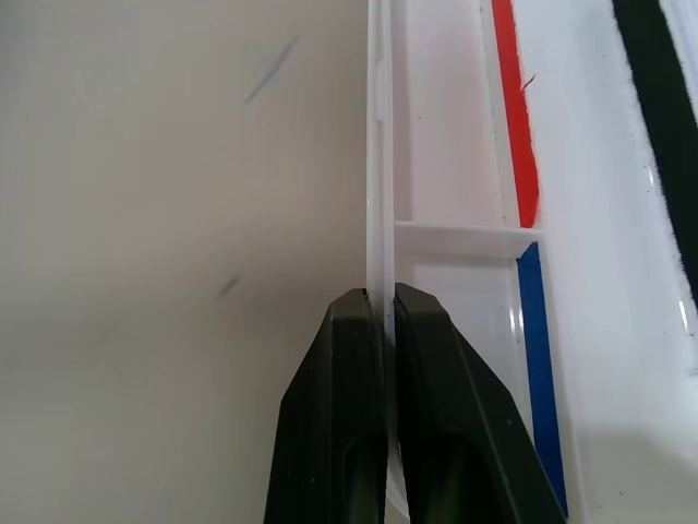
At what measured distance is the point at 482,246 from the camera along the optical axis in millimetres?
114

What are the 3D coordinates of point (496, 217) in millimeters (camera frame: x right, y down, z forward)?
(43, -12, 118)

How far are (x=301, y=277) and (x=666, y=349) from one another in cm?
9.4

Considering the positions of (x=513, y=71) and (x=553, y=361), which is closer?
(x=553, y=361)

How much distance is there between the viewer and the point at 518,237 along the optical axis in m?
0.112

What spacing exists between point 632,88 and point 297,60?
102mm

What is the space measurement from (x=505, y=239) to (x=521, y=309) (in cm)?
1.9

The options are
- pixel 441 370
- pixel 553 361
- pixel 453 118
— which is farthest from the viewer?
pixel 453 118

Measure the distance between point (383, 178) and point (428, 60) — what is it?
2.11 inches

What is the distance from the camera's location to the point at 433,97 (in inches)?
5.17

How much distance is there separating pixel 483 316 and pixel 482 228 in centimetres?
2.2

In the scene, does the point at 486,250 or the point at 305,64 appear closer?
the point at 486,250

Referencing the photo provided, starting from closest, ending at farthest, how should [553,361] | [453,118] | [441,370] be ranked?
[441,370] → [553,361] → [453,118]

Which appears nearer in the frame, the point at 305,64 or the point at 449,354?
the point at 449,354

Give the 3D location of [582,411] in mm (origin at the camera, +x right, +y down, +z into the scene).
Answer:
(57, 35, 100)

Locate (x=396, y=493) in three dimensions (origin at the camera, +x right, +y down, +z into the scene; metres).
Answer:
(0.011, 0.045, 0.083)

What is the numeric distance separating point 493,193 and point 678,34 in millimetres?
60

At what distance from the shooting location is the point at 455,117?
13.0cm

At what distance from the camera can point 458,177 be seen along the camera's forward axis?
12.3 cm

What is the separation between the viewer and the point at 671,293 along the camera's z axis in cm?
10.7

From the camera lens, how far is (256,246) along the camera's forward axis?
12.4cm

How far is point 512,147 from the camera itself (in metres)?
0.125

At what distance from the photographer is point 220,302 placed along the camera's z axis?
0.391 feet
